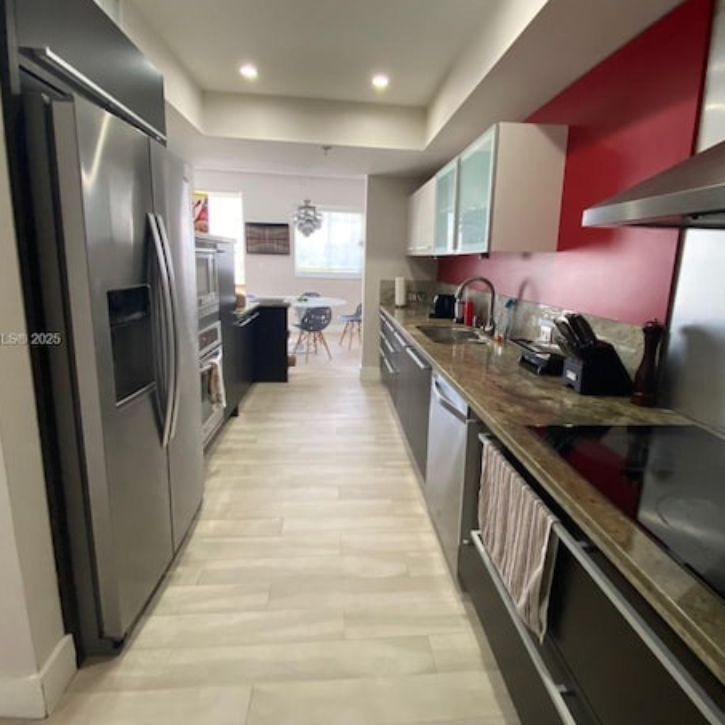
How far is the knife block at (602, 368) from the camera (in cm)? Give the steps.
Endpoints: (563, 375), (631, 375)
Physical span ~ 27.6 cm
Span in the image = 631 - 563 = 68 px
Focal length ~ 420 px
Depth = focal length * physical span / span in the image = 420 * 27.6 / 68 = 170.5 cm
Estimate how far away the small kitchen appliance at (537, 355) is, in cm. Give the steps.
Endpoints: (511, 342), (562, 354)
Physical span ~ 25.4 cm
Span in the image = sqrt((562 - 511)**2 + (354 - 342)**2) = 52 px
Depth = focal length * physical span / span in the image = 420 * 25.4 / 52 = 205.2 cm
